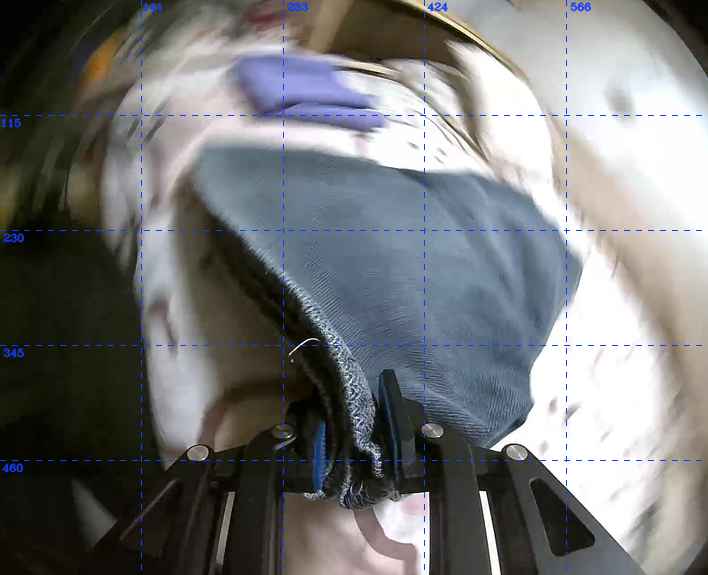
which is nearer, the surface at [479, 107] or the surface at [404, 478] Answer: surface at [404, 478]
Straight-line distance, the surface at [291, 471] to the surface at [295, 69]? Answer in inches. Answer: 17.3
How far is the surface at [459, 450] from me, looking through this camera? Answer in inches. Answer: 2.7
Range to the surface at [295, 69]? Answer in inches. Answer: 11.9
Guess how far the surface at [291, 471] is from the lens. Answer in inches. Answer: 2.6
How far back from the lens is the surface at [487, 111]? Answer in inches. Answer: 20.6
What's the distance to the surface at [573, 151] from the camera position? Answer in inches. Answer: 27.1
